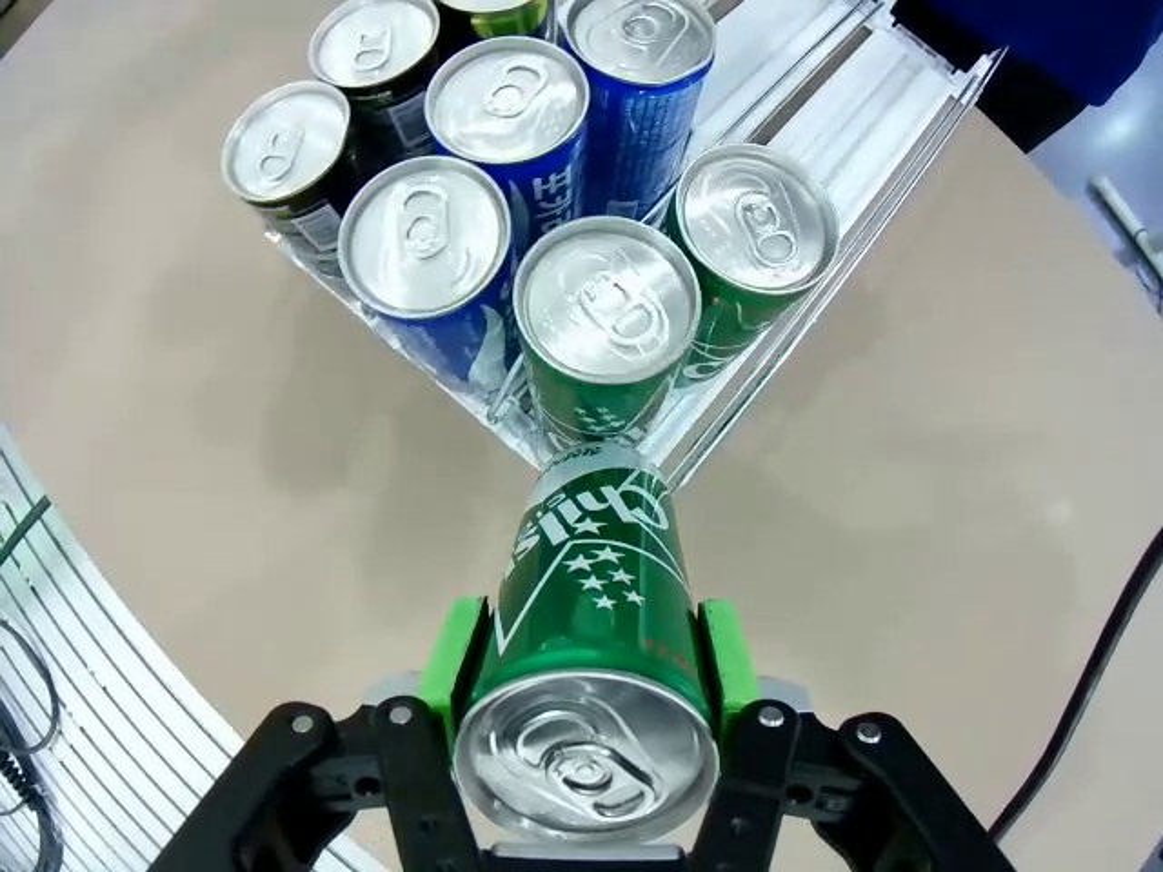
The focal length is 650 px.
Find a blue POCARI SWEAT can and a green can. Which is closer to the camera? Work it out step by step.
Blue POCARI SWEAT can: at (426, 235), depth ≈ 17.9 cm
Green can: at (584, 740), depth ≈ 10.7 cm
Compare the depths: 10.7 < 17.9
Closer to the camera: green can
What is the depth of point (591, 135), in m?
0.218
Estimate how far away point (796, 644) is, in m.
0.311
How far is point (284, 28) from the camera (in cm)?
33.8
